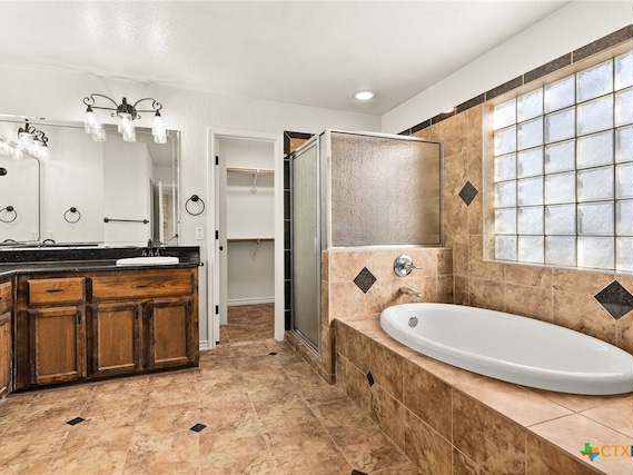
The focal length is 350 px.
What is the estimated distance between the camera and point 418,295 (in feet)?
8.66

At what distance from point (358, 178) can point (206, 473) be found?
80.9 inches

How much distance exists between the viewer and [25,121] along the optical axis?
9.14 ft

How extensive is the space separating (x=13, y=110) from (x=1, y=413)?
2179 millimetres

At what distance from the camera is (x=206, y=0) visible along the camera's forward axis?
1964mm

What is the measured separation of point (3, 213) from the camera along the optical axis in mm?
2715

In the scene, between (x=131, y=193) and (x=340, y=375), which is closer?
(x=340, y=375)

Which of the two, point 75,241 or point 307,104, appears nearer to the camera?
point 75,241

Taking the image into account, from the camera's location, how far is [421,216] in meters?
2.93

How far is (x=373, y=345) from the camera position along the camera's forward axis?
204 centimetres

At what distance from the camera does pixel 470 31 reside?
2.27 m

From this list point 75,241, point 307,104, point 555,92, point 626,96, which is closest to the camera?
point 626,96

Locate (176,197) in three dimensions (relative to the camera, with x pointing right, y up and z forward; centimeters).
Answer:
(-125, 36, 317)

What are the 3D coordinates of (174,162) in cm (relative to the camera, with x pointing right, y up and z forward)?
(-128, 67, 319)

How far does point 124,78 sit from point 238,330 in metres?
2.63

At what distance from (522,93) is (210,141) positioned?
254 cm

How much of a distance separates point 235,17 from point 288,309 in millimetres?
2499

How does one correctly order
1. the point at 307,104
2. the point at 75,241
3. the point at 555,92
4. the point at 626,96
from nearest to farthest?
the point at 626,96, the point at 555,92, the point at 75,241, the point at 307,104

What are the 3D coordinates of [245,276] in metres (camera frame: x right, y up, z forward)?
(-1.04, -0.57, 5.16)

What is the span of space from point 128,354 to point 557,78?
3.43 meters

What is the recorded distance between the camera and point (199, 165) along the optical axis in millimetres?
3249

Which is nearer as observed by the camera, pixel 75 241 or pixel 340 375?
pixel 340 375

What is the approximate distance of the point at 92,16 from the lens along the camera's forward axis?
2.10 metres
